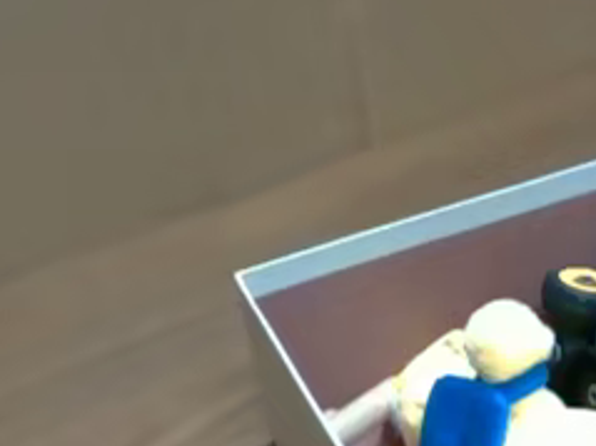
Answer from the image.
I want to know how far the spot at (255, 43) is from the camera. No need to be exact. around 0.63 m
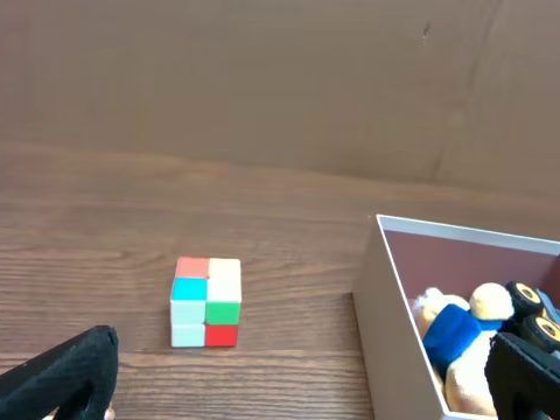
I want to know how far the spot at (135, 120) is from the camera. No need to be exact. around 0.57 m
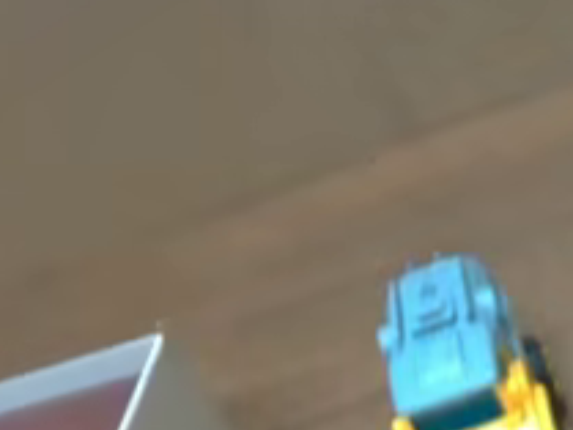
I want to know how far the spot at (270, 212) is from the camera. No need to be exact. around 0.65 m
